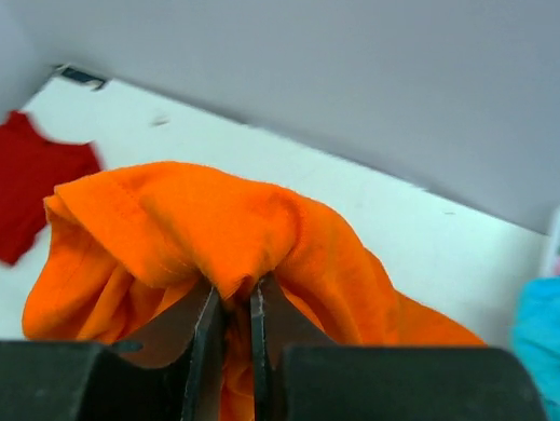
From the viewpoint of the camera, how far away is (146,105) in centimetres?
77.2

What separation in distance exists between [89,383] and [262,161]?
2.205ft

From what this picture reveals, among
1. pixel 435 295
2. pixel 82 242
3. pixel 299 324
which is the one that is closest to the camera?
pixel 299 324

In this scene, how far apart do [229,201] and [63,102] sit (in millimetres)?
789

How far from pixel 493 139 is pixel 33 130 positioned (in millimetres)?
743

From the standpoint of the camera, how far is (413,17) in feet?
1.471

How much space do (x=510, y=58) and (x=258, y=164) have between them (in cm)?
38.1

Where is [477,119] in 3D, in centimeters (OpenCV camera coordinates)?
(23.5, -10.9, 51.7)

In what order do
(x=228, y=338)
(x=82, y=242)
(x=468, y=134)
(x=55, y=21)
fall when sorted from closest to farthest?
(x=228, y=338) < (x=82, y=242) < (x=468, y=134) < (x=55, y=21)

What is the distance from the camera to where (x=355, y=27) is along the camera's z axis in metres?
0.488

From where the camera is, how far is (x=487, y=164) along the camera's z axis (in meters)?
0.570

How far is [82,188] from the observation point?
0.519ft

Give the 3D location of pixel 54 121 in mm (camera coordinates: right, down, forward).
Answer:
(-418, -165, 763)

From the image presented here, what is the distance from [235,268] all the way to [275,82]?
54.9 cm

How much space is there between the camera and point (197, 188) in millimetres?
141

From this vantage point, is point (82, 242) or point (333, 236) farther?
point (82, 242)

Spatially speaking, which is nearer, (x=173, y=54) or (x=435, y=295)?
(x=435, y=295)

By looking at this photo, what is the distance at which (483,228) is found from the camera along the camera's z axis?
2.053 feet

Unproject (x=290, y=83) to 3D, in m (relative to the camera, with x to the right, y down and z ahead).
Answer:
(0.015, -0.181, 0.611)

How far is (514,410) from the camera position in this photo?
0.032 m

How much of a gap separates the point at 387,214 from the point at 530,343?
26.7 centimetres

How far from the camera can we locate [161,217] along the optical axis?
13.6 centimetres

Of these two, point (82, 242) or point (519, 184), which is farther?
point (519, 184)
